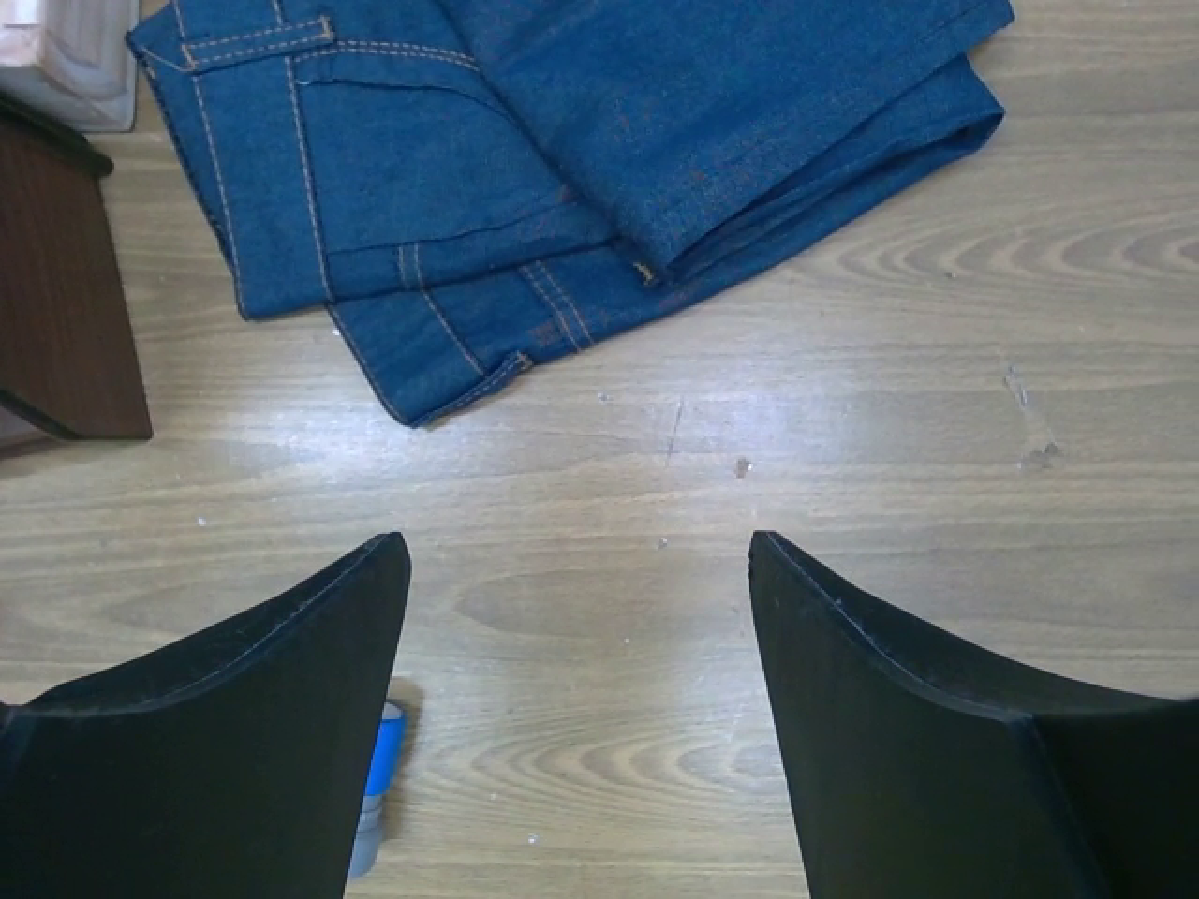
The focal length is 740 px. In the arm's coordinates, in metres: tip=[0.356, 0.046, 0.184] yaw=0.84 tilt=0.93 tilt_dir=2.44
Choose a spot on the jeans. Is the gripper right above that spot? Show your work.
Jeans: at (501, 182)
Going straight down, the gripper lands at: (606, 522)
Offset right in the image ≈ -0.042 m
Offset up in the image ≈ 0.142 m
Image right, in the arm's axes = (cos(yaw), sin(yaw)) = (cos(0.84), sin(0.84)) = (0.667, 0.745)
Image up, in the arm's axes = (-sin(yaw), cos(yaw)) = (-0.745, 0.667)
Move = offset right × image right + offset up × image up = -0.042 × (0.667, 0.745) + 0.142 × (-0.745, 0.667) = (-0.134, 0.063) m
New position = tip + move = (0.356, 0.046) + (-0.134, 0.063) = (0.222, 0.109) m
Distance to move = √((-0.134)² + 0.063²) = 0.148 m
Lined up (within 0.02 m)? 0.148 ≥ 0.02, so no
